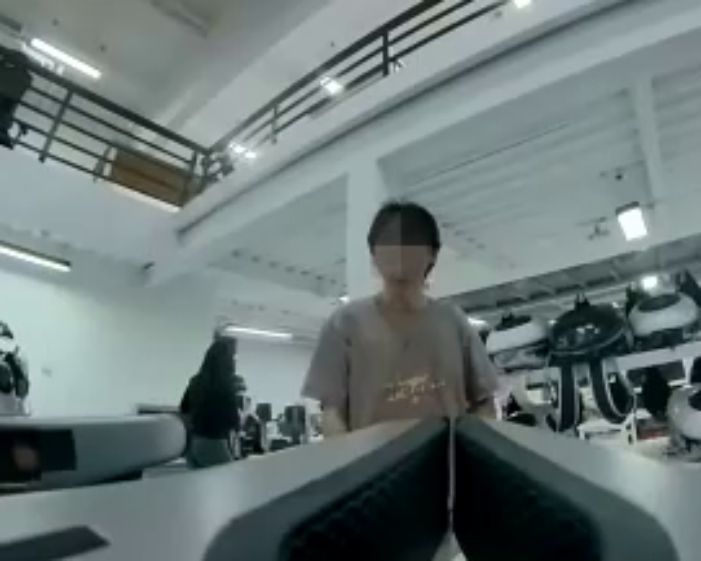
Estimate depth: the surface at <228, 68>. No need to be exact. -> 4.6 m.
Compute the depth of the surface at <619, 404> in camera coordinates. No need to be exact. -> 1.1 m.
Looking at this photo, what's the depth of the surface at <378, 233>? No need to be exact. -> 1.1 m.
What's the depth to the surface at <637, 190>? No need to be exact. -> 2.6 m.
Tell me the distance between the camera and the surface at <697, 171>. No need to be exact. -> 2.3 m.
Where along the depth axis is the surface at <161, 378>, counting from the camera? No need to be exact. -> 4.5 m.
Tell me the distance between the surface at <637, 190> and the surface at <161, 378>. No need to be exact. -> 5.2 m.
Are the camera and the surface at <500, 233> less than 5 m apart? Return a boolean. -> True
